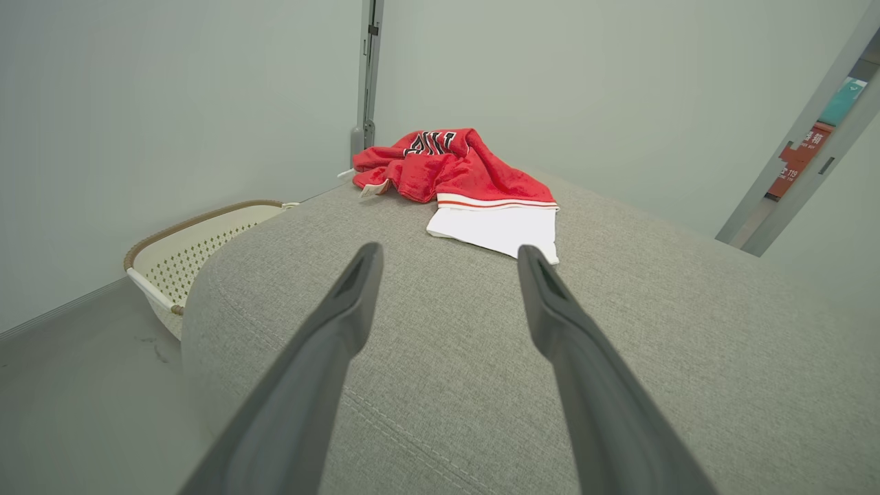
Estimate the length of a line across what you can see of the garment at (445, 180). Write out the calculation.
True span: about 27.5 cm
Edge pixels: (355, 156), (556, 210)
Apparent span = sqrt((556 - 355)^2 + (210 - 156)^2) = 208 px
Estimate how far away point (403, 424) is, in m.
0.22
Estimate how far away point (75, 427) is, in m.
0.43
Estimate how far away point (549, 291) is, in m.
0.09
